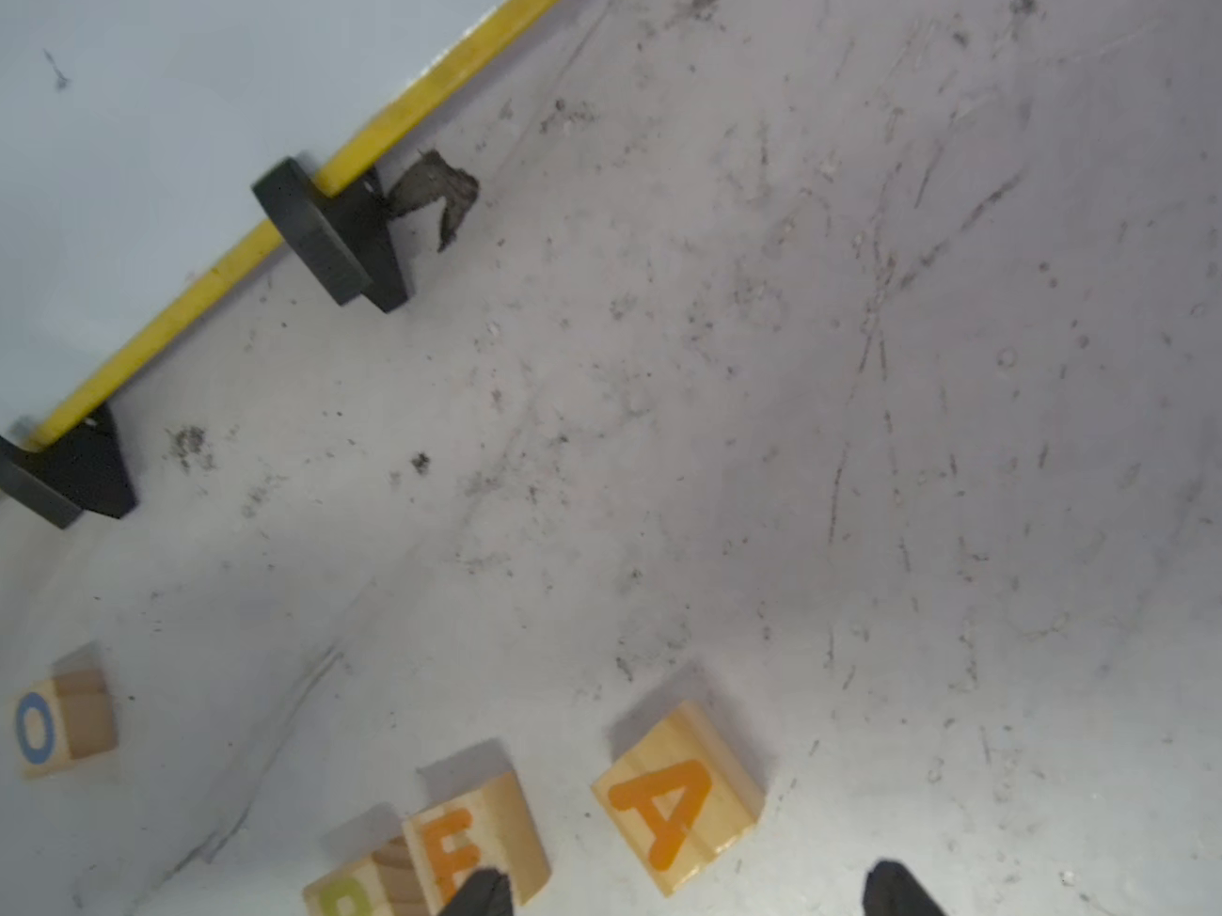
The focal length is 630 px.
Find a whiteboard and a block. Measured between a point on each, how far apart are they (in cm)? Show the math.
Whiteboard: pixel (36, 138), depth ≈ 15.8 cm
Block: pixel (682, 800), depth ≈ 14.7 cm
Gap in the image plane ≈ 22.0 cm
Depth gap = 15.8 - 14.7 = 1.1 cm
Total distance = √(gap in the image plane² + depth gap²) = √(22.0² + 1.1²) = 22.0 cm
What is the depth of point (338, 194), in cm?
16.6
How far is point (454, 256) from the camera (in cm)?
18.3
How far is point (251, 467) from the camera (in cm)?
21.0
